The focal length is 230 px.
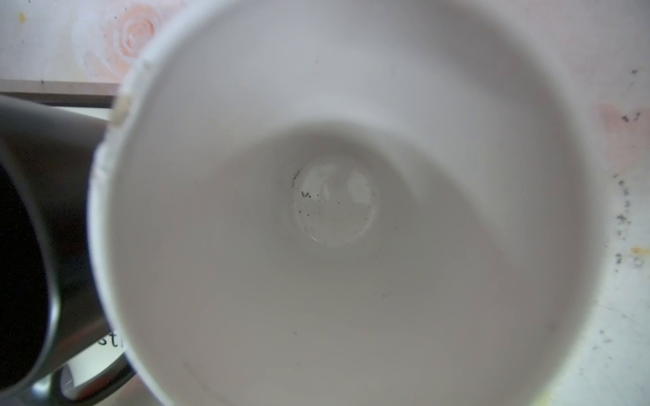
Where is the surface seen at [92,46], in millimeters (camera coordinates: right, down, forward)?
(-148, -103, 149)

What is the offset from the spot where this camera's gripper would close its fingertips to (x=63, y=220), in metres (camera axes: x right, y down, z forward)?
(-0.061, -0.049, -0.039)

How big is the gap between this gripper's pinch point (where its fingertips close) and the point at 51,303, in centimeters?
8.1

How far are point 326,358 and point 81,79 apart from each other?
0.728 feet

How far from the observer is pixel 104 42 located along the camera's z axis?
5.82 inches

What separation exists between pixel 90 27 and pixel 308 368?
228mm

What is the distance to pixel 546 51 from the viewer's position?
119mm

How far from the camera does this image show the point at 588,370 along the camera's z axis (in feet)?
0.454

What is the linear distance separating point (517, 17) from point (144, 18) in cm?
21.5

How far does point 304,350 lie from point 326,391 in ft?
0.044

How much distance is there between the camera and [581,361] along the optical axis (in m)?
0.138

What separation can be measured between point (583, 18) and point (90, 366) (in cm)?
38.5

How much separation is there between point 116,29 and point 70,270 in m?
0.167

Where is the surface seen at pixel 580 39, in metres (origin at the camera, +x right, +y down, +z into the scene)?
(0.134, -0.084, 0.117)

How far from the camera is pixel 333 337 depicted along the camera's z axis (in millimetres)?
64

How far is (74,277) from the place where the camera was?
57 mm

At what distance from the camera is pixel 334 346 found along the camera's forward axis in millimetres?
62

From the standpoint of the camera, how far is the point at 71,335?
2.37 inches

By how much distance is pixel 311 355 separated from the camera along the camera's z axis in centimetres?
7.9

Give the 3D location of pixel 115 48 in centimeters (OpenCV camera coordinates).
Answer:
(-13.1, -10.1, 14.7)
